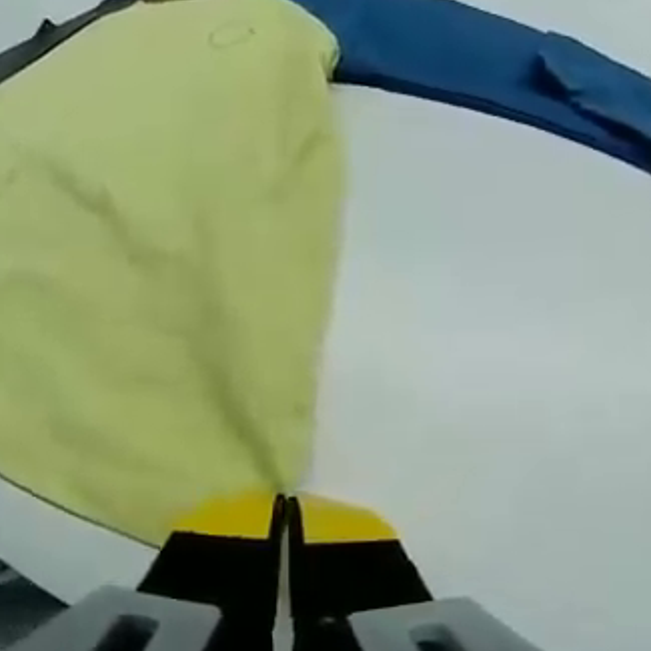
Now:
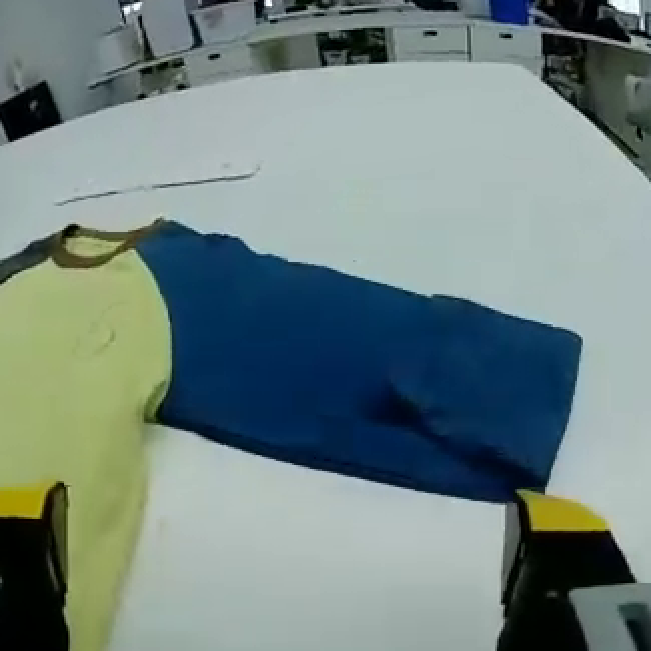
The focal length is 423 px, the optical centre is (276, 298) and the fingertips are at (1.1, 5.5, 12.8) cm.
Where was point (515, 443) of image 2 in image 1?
[639, 125]
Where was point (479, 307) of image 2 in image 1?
[586, 47]
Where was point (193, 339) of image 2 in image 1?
[349, 27]
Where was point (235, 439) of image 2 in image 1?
[420, 91]
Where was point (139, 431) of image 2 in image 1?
[318, 83]
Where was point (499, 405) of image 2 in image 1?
[623, 102]
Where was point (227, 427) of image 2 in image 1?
[412, 81]
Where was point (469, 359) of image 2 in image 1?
[594, 71]
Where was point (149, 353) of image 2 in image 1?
[304, 35]
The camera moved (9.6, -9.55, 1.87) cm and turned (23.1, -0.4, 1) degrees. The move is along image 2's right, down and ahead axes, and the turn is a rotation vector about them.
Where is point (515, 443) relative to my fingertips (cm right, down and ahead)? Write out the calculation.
Match in image 1: (639, 125)
Lens distortion: too large to triangulate
Depth: about 16.2 cm
Right of the camera: about 10.8 cm
Down from the camera: about 6.6 cm
Offset = (right, down, depth) - fingertips = (10.8, 6.6, 16.2) - (1.1, 5.5, 12.8) = (9.7, 1.1, 3.4) cm
Between the fingers? no
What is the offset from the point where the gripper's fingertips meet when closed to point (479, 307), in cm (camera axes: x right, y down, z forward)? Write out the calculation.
Match in image 1: (586, 47)
Lens distortion: too large to triangulate
Depth: about 23.0 cm
Right of the camera: about 12.0 cm
Down from the camera: about 0.5 cm
Offset = (right, down, depth) - fingertips = (12.0, 0.5, 23.0) - (1.1, 5.5, 12.8) = (10.9, -5.0, 10.2) cm
Between the fingers? no
